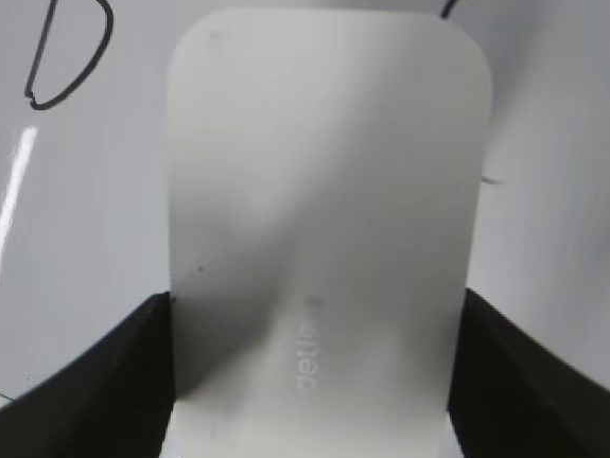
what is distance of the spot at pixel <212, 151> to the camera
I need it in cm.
Around 10.4 cm.
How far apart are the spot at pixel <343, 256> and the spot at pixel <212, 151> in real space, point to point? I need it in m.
Around 0.034 m.
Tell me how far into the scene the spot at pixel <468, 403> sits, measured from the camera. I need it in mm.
Around 102 mm.
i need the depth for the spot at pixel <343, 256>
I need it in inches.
Around 4.3 in.
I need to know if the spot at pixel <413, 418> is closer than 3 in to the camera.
No.
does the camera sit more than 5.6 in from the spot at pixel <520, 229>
Yes.
